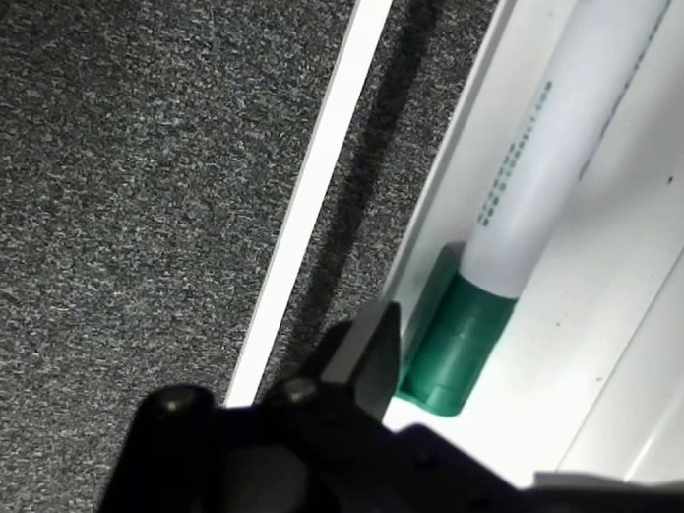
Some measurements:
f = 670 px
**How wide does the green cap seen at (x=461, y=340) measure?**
Roughly 1.6 cm

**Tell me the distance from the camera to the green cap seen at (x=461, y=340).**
Roughly 15.7 cm

